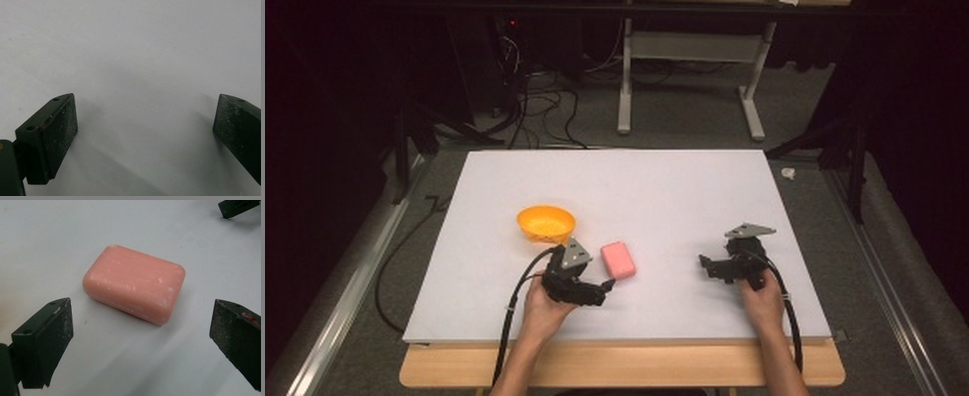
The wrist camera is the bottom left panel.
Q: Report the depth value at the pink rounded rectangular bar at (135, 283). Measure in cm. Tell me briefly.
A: The range from the camera to the pink rounded rectangular bar at (135, 283) is 13.8cm.
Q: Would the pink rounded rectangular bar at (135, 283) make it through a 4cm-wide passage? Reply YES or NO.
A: NO
